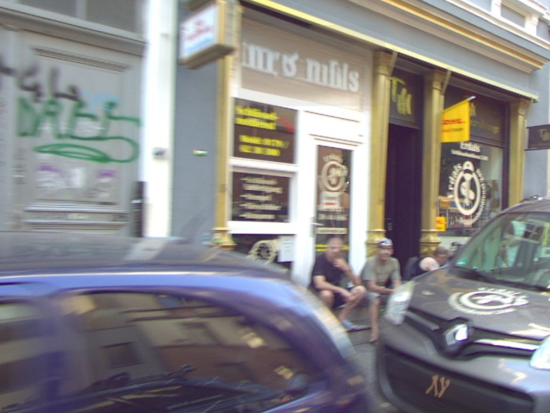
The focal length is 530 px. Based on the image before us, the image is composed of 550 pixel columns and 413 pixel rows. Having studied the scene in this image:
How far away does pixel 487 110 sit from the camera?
8679mm

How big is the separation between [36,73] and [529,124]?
304 inches

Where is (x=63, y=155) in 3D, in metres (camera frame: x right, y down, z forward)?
(-1.86, -0.43, 4.83)

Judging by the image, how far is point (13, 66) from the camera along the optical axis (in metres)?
4.59

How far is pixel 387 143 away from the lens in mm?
7996

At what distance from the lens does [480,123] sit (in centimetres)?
866

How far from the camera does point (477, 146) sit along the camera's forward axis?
856 centimetres

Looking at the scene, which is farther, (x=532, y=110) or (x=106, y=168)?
(x=532, y=110)

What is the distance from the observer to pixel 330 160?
7.55m

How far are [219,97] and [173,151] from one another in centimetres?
76

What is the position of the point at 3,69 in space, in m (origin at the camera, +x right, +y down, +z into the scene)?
(-2.23, -1.09, 4.58)

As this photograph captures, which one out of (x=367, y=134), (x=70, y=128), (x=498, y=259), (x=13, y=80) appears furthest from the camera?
(x=367, y=134)

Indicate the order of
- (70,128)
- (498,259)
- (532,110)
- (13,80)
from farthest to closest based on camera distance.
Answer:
(532,110), (70,128), (13,80), (498,259)

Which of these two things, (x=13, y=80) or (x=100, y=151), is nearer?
(x=13, y=80)

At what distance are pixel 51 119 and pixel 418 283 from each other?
11.2ft

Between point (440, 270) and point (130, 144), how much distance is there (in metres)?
3.08

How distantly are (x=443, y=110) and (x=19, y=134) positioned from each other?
5.50 m

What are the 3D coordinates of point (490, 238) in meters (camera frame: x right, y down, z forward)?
(1.81, 0.26, 4.33)

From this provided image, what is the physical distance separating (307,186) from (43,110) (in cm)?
298

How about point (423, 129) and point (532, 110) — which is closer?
point (423, 129)

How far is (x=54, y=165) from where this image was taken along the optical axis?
15.8ft

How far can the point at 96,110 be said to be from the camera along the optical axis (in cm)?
501

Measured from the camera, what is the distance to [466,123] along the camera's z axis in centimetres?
733
